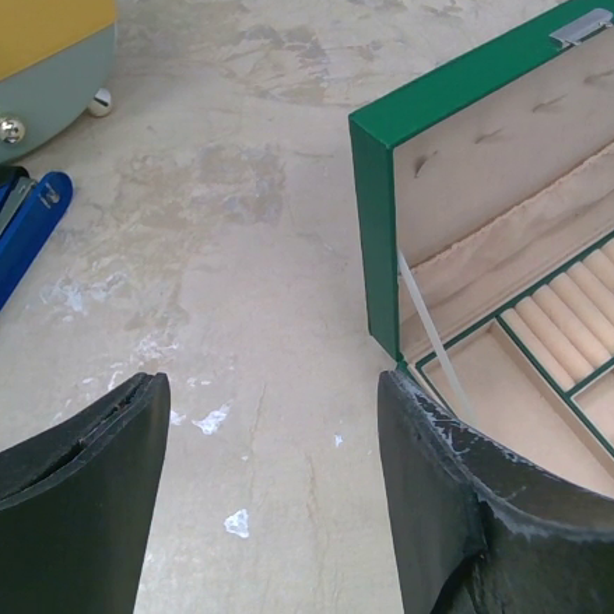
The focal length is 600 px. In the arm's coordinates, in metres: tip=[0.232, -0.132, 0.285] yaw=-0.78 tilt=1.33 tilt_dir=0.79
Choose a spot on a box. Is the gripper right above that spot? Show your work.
Box: at (372, 221)
Going straight down, the gripper lands at: (290, 524)
Gap right in the picture ≈ 0.042 m
Gap up in the picture ≈ 0.119 m
Picture right, in the arm's axes = (cos(yaw), sin(yaw)) = (cos(-0.78), sin(-0.78)) = (0.711, -0.703)
Picture up, in the arm's axes = (-sin(yaw), cos(yaw)) = (0.703, 0.711)
Move = gap right × picture right + gap up × picture up = 0.042 × (0.711, -0.703) + 0.119 × (0.703, 0.711) = (0.114, 0.055) m
Target = tip + move = (0.232, -0.132) + (0.114, 0.055) = (0.346, -0.077) m
Length of the move = √(0.114² + 0.055²) = 0.127 m
Lined up (within 0.02 m)? 0.127 ≥ 0.02, so no
